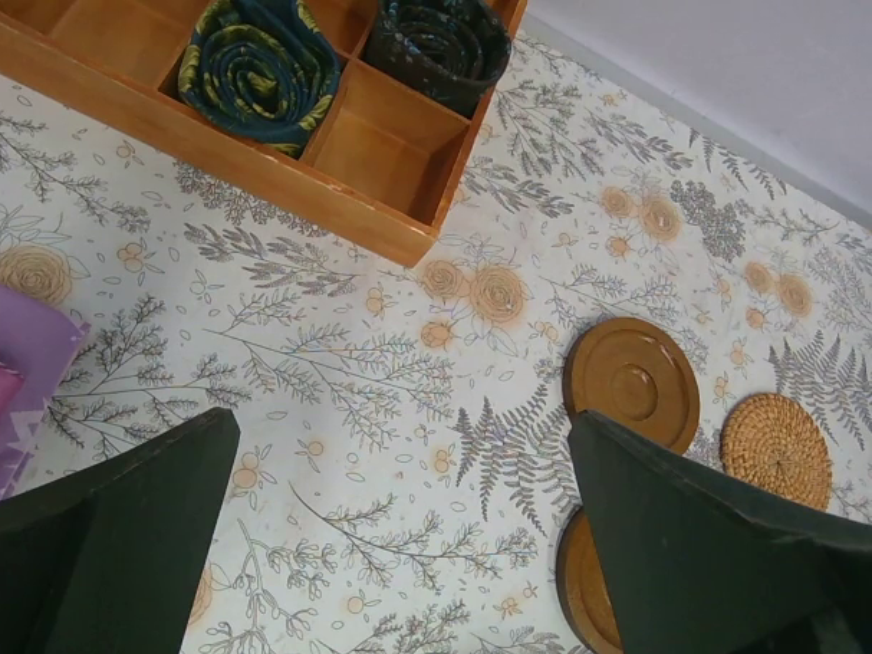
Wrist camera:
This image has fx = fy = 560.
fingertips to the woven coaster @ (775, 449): 0.397 metres
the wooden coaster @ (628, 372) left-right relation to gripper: right
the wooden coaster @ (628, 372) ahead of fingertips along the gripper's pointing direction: 0.161 metres
